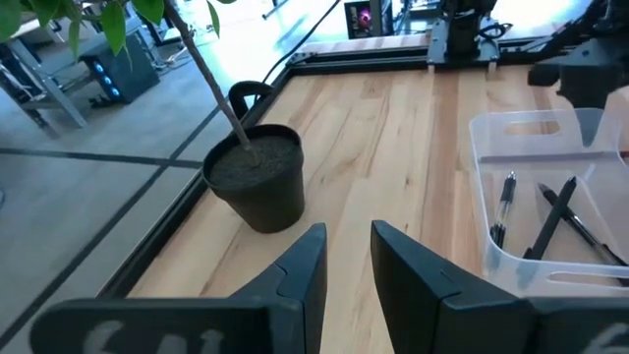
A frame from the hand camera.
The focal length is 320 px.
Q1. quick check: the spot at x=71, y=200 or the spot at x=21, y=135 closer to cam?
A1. Closer: the spot at x=71, y=200

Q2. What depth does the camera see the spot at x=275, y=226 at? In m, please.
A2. It's about 0.40 m away.

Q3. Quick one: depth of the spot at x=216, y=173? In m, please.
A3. Its depth is about 0.38 m.

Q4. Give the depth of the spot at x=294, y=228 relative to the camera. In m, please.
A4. The spot at x=294, y=228 sits about 0.41 m away.

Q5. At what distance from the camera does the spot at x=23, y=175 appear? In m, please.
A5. The camera is 2.41 m from the spot at x=23, y=175.

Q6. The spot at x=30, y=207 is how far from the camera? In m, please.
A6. Maybe 2.07 m.

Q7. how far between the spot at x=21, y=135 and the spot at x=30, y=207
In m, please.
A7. Around 1.46 m, point to point.

